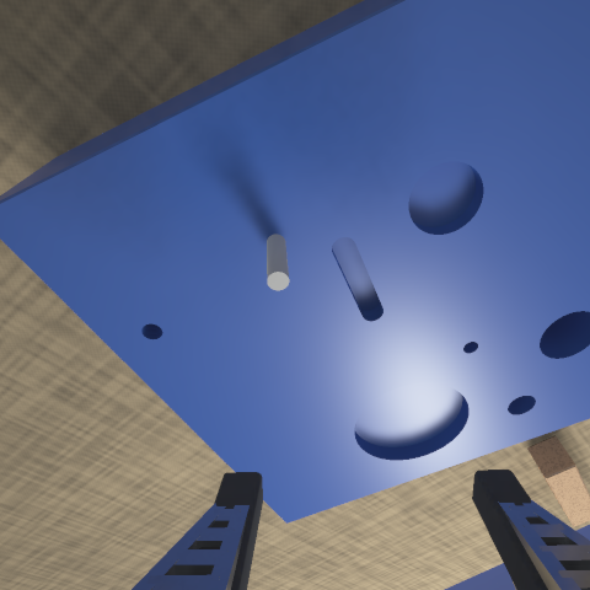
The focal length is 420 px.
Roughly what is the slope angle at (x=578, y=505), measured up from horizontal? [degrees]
0
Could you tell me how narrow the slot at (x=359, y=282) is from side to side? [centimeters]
0.6
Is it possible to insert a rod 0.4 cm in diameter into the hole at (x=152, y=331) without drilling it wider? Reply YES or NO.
YES
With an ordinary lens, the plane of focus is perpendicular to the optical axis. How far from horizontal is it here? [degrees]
34
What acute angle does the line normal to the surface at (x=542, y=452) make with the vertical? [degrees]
90
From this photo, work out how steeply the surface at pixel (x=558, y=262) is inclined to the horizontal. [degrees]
0
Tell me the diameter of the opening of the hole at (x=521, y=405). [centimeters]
1.0
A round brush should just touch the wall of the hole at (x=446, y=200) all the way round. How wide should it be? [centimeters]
1.9
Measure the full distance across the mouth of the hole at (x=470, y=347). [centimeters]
0.5
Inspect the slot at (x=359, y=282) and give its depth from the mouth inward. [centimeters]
0.5
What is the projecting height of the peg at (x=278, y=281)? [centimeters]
1.8
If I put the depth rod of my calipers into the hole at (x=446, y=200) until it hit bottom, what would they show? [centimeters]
0.5
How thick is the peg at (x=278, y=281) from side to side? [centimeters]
0.5
